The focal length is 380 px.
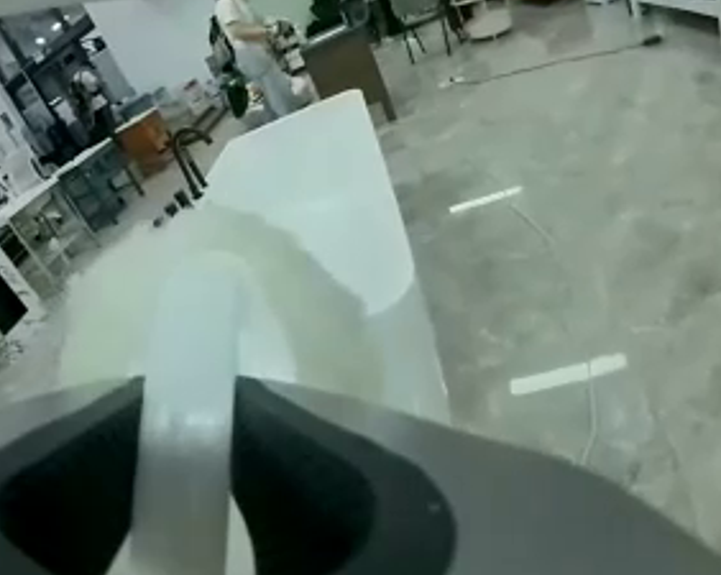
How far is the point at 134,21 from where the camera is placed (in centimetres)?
426.5

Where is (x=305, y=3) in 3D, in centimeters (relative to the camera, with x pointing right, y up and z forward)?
(-49.6, 407.2, 475.3)

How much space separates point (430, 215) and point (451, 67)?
6.997 feet

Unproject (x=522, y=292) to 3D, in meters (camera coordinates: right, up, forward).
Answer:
(0.524, -0.028, 1.339)

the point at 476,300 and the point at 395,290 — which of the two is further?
the point at 476,300

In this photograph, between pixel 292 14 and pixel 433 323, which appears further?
pixel 292 14

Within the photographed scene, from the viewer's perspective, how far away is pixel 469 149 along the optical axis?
209.0 cm

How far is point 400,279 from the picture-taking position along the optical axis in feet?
2.491

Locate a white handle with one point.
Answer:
[190, 479]

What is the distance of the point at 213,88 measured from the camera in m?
5.153

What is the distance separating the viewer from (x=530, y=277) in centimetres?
137.1

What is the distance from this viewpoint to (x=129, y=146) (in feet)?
12.947

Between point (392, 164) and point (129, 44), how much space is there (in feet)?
17.158

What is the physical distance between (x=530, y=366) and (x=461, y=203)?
33.95 inches

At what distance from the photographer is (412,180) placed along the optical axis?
206.7 cm

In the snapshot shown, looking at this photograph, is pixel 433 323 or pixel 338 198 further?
pixel 338 198

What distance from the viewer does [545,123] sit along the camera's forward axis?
2.013m

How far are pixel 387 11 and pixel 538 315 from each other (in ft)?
16.708
